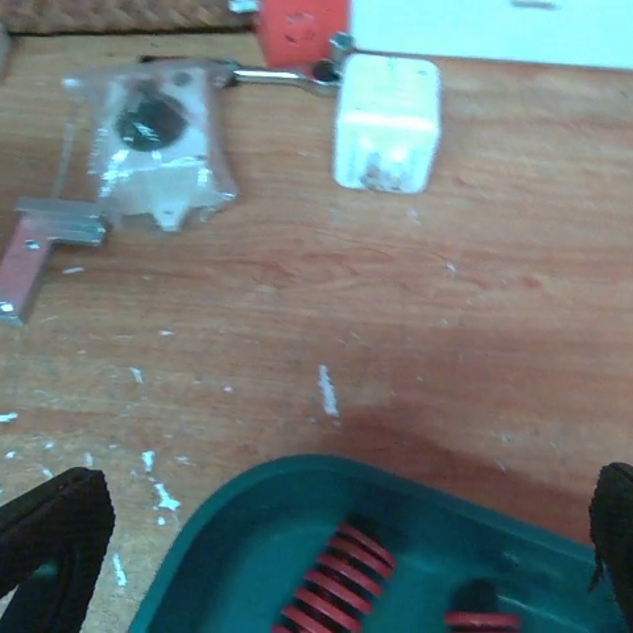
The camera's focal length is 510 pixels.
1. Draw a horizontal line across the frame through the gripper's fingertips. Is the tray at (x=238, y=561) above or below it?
below
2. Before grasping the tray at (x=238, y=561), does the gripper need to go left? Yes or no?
yes
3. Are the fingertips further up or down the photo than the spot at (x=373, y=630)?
up
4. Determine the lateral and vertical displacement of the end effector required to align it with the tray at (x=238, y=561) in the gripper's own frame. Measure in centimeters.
left by 4.8 centimeters, down by 11.7 centimeters
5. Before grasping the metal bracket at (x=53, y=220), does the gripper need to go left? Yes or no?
yes
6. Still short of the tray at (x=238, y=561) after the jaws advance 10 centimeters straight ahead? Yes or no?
no
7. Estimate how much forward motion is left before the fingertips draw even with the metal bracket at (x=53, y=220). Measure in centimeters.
20.1 centimeters
